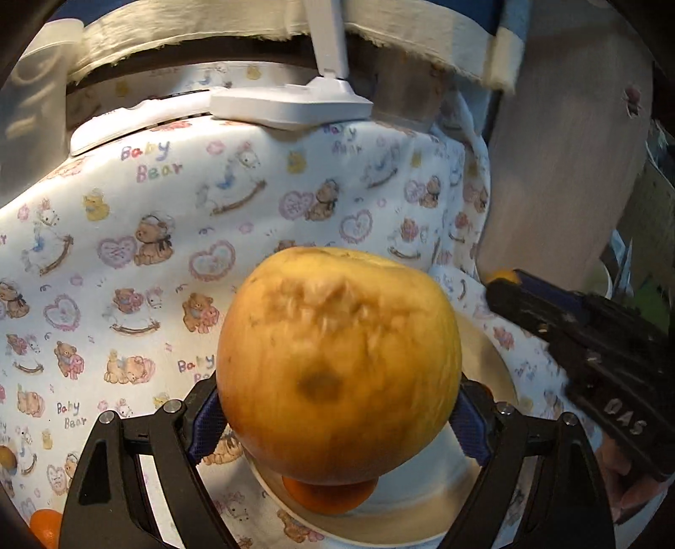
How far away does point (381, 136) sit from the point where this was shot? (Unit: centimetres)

19.0 cm

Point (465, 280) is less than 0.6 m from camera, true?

yes

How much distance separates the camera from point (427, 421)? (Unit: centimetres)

6.5 cm

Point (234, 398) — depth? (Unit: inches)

2.6 in

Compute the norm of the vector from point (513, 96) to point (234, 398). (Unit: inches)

15.4 in

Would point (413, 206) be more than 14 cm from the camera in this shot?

yes

